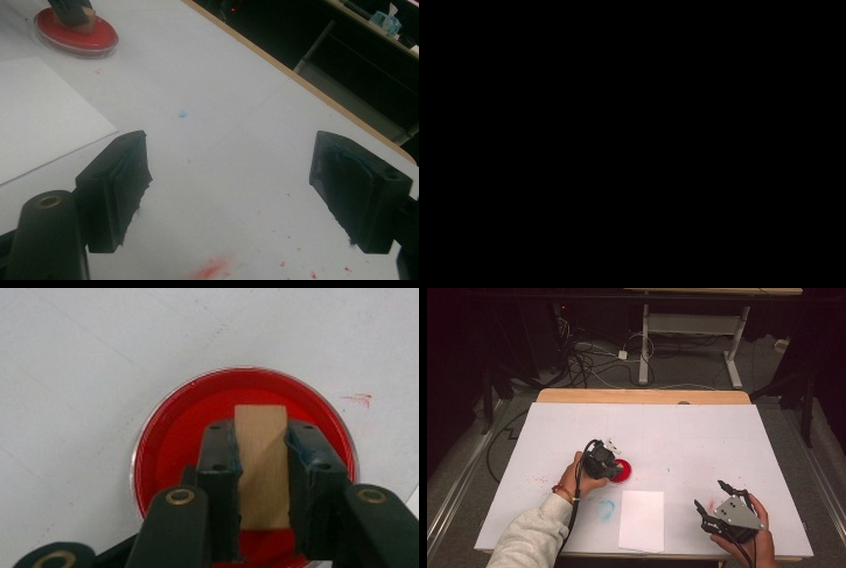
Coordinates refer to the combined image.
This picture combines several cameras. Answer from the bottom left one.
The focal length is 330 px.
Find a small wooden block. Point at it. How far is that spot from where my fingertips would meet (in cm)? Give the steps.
Where the fingertips would meet: at (256, 455), depth ≈ 10.8 cm
Small wooden block: at (262, 450), depth ≈ 8.9 cm
Ahead = object depth - fingertip depth = 8.9 - 10.8 = -1.9 cm
Right of the fingertips ≈ 0.1 cm
Down from the fingertips ≈ -0.1 cm
Distance = √(ahead² + right² + down²) = √((-1.9)² + 0.1² + (-0.1)²) = 1.9 cm
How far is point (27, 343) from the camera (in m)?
0.138
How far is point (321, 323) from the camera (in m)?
0.141
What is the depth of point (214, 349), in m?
0.138
